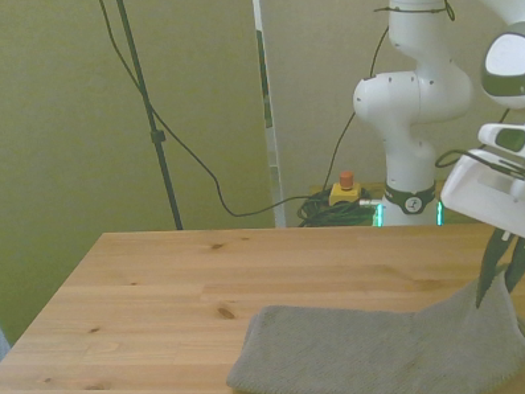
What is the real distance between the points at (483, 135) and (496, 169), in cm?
4.4
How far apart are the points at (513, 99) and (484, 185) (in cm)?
11.0
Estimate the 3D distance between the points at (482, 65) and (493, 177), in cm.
14.2
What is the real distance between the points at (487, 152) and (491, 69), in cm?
10.9
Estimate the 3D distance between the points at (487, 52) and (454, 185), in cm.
16.8
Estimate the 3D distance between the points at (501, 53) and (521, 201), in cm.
17.0
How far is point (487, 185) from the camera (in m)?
0.583
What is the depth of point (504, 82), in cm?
58.4
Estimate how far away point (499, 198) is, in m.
0.584
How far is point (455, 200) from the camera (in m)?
0.592
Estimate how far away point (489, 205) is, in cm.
58.7
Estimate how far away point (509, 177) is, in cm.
57.9
